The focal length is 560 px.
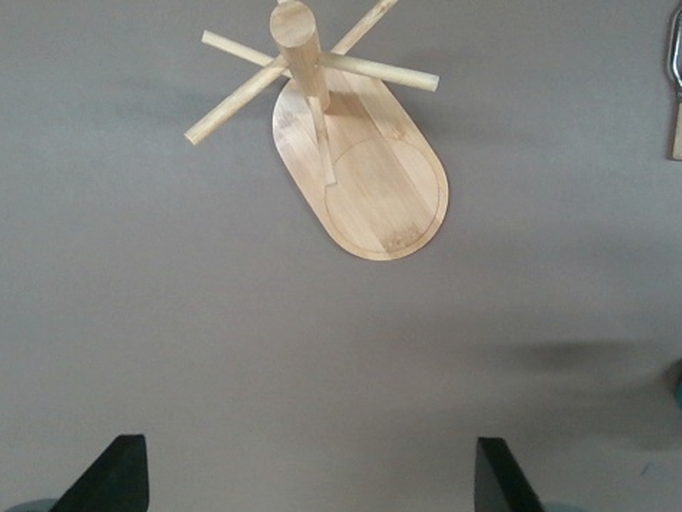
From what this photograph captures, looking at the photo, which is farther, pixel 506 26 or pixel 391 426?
pixel 391 426

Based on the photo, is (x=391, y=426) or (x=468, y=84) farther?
(x=391, y=426)

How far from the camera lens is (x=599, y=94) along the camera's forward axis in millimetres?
578

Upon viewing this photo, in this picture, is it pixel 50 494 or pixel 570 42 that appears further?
pixel 50 494

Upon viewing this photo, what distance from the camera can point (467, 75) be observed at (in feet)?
1.891

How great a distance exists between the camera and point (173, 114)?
22.92 inches

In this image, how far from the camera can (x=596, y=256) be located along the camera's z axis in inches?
23.61

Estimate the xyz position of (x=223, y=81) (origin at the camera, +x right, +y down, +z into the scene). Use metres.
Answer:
(-0.122, -0.181, 0.578)

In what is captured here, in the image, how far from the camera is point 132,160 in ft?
1.929

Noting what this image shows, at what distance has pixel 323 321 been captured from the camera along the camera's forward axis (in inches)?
23.99

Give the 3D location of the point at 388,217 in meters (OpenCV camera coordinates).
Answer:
(0.050, -0.040, 0.585)

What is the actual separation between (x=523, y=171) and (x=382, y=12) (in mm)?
255

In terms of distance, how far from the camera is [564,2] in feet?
1.858

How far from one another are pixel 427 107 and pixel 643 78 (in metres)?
0.229

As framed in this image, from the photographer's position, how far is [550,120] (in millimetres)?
582

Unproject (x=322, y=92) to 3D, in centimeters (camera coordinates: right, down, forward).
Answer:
(-1.6, -13.7, 46.8)

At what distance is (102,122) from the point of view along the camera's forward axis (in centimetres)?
58.3

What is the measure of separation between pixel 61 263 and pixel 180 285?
0.131 metres

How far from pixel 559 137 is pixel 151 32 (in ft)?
1.435

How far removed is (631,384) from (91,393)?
0.605 m

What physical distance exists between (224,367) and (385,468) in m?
0.215
